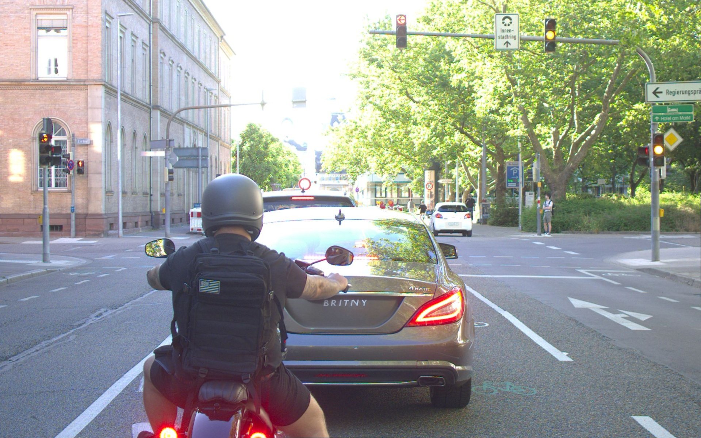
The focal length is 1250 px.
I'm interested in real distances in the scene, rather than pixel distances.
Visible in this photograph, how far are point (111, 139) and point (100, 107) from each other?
4.28 feet

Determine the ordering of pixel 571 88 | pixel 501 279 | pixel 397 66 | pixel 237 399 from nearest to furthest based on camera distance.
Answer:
pixel 237 399, pixel 501 279, pixel 571 88, pixel 397 66

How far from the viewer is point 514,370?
36.7ft

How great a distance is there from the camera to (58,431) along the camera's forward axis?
8248 millimetres

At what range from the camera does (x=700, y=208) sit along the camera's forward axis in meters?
52.0

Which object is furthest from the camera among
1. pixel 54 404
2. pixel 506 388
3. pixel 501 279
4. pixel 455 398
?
pixel 501 279

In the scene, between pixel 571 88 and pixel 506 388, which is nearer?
pixel 506 388

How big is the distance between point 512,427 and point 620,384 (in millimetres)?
2413

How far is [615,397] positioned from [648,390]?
18.7 inches

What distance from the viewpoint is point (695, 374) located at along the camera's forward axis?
11116 millimetres

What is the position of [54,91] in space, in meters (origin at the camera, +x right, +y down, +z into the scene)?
(-11.37, -4.74, 48.34)

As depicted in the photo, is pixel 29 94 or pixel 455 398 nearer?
pixel 455 398

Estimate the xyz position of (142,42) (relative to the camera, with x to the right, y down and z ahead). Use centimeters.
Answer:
(-909, -758, 5535)

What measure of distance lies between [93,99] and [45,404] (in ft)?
132

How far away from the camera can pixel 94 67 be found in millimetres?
48352

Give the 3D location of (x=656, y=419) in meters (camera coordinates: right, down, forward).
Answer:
(2.16, 1.43, 8.75)

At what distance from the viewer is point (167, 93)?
60706mm

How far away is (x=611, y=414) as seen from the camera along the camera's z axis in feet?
29.6

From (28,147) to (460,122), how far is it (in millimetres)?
29944

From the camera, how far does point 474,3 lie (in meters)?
57.9

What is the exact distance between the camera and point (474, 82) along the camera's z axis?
60127 mm

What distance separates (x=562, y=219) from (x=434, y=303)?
47.8 m

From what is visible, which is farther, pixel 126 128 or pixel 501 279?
pixel 126 128
